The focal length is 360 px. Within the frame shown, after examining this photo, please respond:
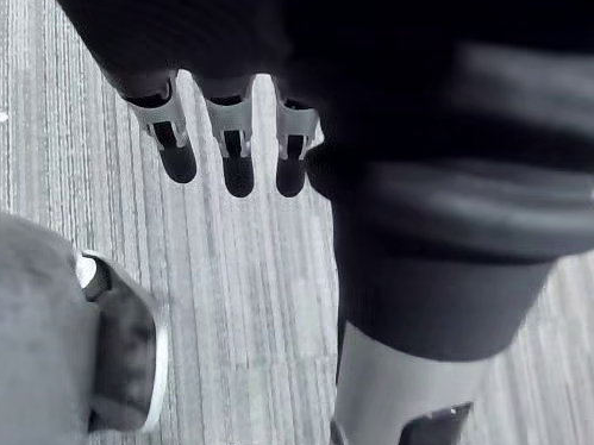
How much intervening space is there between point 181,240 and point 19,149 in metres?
0.166

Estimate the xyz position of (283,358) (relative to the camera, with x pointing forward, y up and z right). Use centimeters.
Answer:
(43.0, -16.7, -1.6)

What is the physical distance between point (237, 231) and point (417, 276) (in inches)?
14.97

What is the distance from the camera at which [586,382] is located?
75.6cm

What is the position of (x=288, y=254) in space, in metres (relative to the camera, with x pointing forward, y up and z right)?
(0.460, -0.041, -0.011)

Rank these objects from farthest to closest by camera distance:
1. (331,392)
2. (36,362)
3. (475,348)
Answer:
(331,392) > (36,362) > (475,348)

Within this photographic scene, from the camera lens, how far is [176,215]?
40.2 cm

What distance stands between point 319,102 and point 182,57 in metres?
0.032

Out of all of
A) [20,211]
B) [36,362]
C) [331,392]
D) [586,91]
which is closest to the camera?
[586,91]

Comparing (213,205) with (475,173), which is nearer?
(475,173)

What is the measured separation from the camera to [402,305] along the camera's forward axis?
0.068 m

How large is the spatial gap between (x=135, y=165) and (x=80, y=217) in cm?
7.5

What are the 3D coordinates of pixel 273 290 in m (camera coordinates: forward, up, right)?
(0.440, -0.085, -0.030)

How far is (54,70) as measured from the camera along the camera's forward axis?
0.373 m

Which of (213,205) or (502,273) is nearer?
(502,273)

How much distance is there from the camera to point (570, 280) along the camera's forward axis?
0.788m

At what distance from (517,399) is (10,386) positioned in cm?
77.9

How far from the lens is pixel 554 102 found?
0.045 metres

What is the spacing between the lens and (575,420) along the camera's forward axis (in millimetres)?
714

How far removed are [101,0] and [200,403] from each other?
0.397 meters

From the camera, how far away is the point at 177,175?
14.6 cm

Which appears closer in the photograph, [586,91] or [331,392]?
[586,91]

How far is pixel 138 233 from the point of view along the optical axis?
1.250 ft
